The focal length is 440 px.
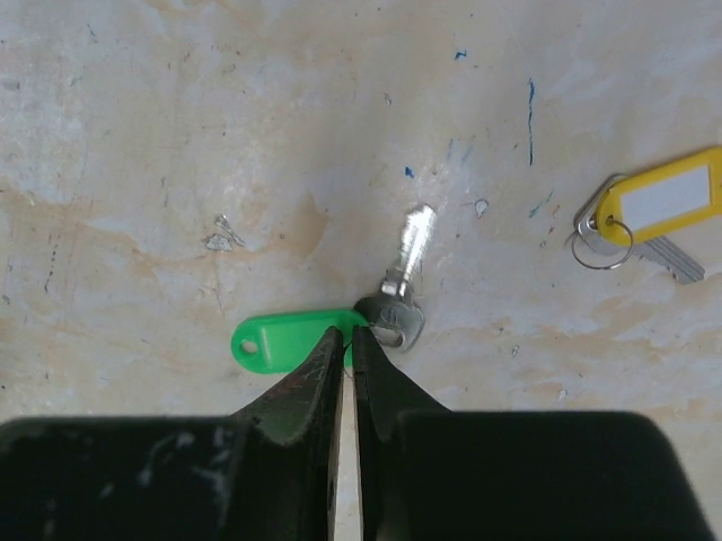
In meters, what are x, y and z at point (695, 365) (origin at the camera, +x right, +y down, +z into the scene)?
(0.129, 0.035, 0.169)

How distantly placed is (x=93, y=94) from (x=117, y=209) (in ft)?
0.11

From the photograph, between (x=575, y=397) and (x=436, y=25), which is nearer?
(x=436, y=25)

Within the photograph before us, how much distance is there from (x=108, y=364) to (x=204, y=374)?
33 millimetres

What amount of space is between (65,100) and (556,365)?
18.2 centimetres

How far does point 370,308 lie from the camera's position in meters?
0.15

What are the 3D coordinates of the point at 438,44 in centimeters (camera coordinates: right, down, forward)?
(2.2, -6.4, 12.2)

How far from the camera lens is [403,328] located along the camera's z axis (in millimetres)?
155

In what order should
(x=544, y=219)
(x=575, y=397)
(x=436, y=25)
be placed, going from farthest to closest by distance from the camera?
1. (x=575, y=397)
2. (x=544, y=219)
3. (x=436, y=25)

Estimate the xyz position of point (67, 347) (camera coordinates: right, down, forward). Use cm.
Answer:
(-10.2, 2.6, 15.2)

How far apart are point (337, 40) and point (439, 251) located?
0.07 metres

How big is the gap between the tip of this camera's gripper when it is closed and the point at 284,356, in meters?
0.03

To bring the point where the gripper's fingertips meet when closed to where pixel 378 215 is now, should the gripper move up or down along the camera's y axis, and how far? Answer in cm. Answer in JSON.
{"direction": "up", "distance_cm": 3.9}

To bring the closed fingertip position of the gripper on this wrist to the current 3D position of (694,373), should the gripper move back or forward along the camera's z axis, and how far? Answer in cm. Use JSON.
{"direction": "forward", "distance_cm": 2.1}

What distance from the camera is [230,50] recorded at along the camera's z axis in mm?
120

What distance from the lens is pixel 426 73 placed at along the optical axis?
0.410 ft

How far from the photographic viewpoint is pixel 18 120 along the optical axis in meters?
0.12

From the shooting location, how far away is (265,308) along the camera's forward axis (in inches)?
5.90

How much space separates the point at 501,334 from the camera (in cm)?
15.9

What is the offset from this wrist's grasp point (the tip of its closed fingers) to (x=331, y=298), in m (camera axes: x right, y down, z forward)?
(-0.006, -0.012, 0.001)

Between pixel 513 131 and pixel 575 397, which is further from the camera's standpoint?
pixel 575 397

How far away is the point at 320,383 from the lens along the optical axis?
0.09m

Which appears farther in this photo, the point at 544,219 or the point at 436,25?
the point at 544,219

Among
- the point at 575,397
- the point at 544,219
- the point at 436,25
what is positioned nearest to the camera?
the point at 436,25

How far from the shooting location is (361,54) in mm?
122

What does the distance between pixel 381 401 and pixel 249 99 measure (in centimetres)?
9.2

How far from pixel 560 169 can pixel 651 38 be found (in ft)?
0.14
